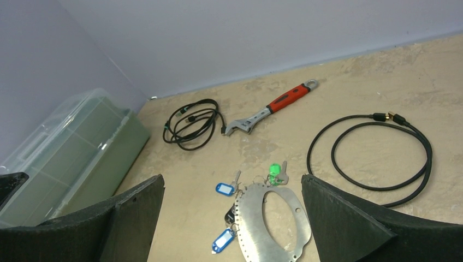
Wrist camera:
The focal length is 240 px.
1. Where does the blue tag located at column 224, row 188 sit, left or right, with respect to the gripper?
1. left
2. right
1.
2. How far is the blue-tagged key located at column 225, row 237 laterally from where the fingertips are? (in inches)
0.6 inches left.
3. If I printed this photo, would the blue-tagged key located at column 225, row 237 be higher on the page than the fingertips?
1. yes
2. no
2.
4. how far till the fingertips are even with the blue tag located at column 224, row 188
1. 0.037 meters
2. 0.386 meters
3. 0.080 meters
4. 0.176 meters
4.
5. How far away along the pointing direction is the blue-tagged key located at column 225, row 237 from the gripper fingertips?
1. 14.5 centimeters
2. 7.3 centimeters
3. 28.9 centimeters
2.
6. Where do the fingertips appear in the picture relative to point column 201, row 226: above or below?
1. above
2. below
1.
